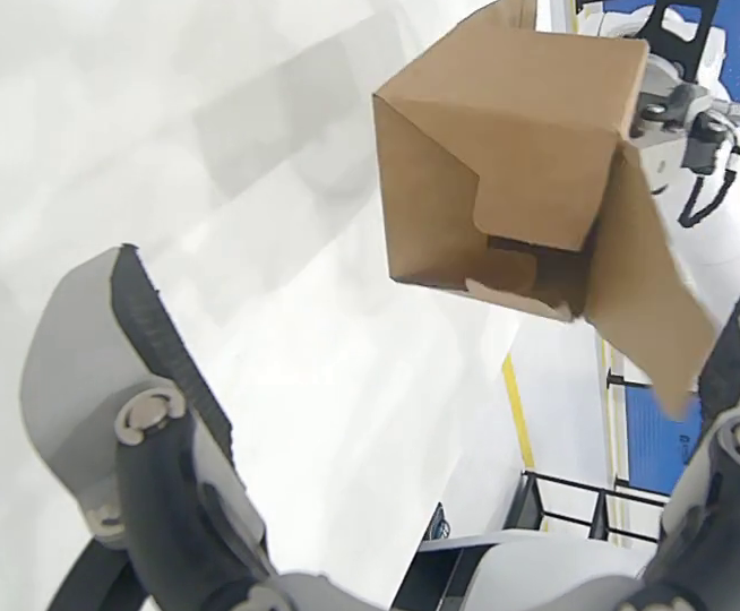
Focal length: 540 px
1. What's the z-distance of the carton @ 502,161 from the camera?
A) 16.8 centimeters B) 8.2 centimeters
A) 16.8 centimeters
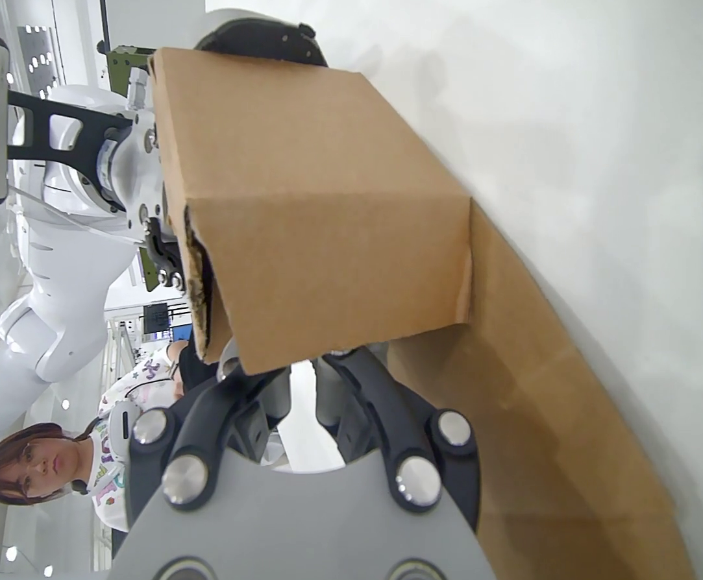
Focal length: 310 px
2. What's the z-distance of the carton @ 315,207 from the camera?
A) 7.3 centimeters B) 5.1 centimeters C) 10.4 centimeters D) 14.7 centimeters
A) 7.3 centimeters
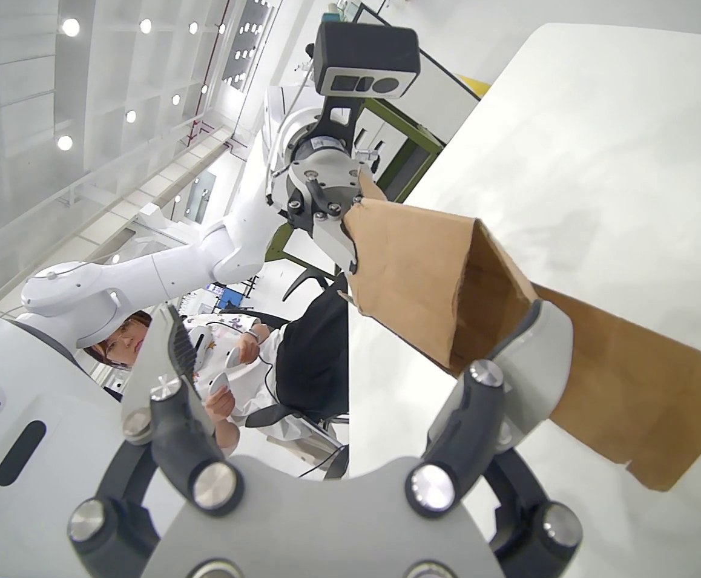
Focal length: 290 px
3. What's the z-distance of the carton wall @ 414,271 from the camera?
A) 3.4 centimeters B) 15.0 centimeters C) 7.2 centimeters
B) 15.0 centimeters
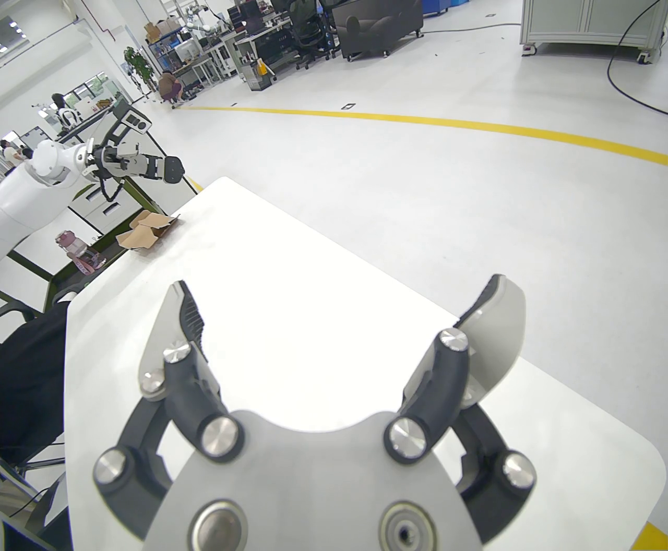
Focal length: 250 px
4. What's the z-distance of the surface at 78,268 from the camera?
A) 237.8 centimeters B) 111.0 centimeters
B) 111.0 centimeters
